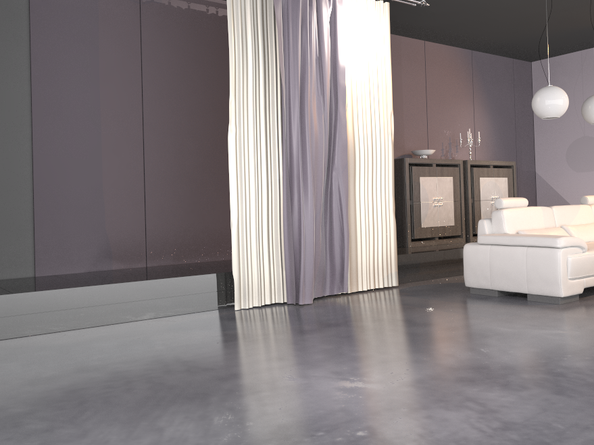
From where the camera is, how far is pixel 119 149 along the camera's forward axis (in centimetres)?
548

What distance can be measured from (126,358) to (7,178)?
2395 millimetres

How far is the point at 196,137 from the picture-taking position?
5.95 meters

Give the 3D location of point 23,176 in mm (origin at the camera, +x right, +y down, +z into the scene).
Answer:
(-2315, -388, 4999)

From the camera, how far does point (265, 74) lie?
506 cm

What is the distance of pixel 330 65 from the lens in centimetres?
529

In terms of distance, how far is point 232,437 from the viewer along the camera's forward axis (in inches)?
87.2

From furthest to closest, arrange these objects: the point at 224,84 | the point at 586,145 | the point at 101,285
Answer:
1. the point at 586,145
2. the point at 224,84
3. the point at 101,285

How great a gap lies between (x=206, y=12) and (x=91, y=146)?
1.86 meters

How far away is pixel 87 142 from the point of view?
5300 mm

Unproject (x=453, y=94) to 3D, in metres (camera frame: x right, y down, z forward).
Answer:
(2.17, -1.78, 8.30)

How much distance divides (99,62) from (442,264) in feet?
13.5

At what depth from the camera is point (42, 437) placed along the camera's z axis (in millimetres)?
2253

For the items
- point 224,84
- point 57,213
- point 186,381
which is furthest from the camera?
point 224,84

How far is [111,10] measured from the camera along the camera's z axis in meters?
5.41

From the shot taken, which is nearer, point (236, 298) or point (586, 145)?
point (236, 298)

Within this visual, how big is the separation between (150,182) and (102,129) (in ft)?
2.16

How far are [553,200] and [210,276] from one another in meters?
6.40

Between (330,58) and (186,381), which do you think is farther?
(330,58)

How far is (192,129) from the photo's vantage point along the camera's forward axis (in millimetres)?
5920

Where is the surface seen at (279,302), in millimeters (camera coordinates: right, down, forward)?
(-150, 678, 5133)

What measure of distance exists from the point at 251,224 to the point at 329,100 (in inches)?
52.7

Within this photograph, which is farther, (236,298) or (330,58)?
(330,58)
